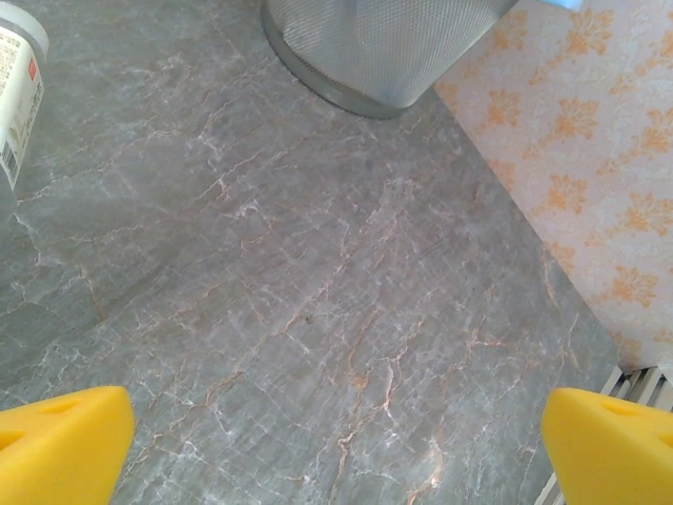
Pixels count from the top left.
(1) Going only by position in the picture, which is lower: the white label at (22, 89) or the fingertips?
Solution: the fingertips
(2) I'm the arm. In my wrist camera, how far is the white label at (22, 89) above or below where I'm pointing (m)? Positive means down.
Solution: -0.055
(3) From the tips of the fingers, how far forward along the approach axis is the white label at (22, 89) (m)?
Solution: 0.173
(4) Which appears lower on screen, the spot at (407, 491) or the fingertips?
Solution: the spot at (407, 491)
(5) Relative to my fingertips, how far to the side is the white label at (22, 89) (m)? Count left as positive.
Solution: 0.176
